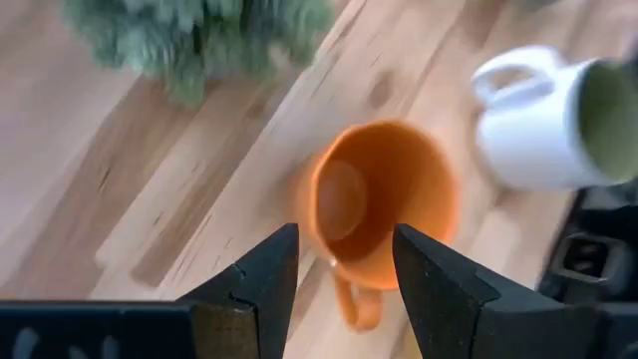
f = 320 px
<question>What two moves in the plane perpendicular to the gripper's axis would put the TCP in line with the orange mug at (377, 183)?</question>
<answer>right: 0.032 m, then down: 0.030 m</answer>
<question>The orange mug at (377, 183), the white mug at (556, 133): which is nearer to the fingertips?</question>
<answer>the orange mug</answer>
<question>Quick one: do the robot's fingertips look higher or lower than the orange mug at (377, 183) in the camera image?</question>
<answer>lower</answer>
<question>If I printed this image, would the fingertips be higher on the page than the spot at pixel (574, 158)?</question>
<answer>no</answer>
